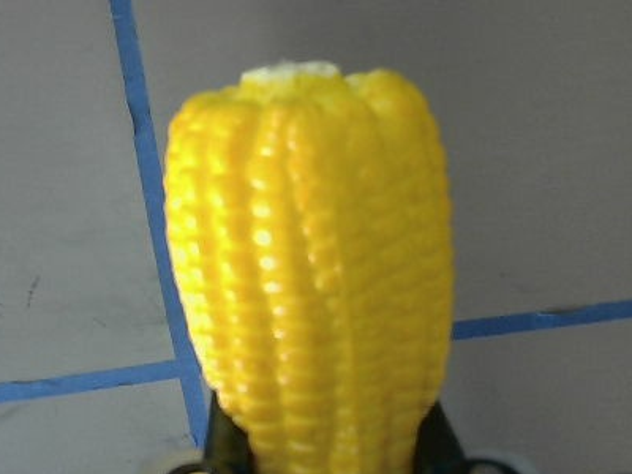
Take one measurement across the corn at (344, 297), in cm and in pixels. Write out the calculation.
Actual size ≈ 4.5 cm
Endpoints: (182, 297), (451, 297)
Size in pixels = 451 − 182 = 269 px
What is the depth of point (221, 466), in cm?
11.8
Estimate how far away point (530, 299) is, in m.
0.358
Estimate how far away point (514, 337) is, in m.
0.362
